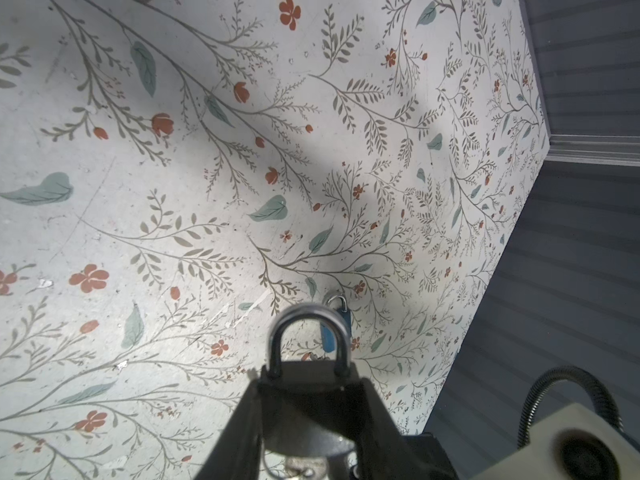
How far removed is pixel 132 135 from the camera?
0.14 meters

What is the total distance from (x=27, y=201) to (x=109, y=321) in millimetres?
75

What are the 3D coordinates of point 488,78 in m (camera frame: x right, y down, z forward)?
(0.217, -0.195, 0.359)

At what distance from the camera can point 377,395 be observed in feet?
0.28

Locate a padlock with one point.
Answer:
[310,395]

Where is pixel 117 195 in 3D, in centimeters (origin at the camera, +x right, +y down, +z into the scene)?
(-11.5, -2.4, 14.7)

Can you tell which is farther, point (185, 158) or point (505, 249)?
point (505, 249)

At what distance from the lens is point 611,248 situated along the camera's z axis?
1.735ft

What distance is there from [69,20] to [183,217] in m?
0.10

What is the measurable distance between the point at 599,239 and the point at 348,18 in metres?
0.63

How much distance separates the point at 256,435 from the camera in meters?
0.08

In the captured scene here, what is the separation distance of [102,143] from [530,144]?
63.3 cm

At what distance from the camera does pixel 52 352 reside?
0.15 metres

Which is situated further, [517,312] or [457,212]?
[517,312]

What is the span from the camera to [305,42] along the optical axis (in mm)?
192

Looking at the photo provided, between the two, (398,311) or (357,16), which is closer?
(357,16)

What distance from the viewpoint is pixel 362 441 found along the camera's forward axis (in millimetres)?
83

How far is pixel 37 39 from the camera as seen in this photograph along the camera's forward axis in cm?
11.4
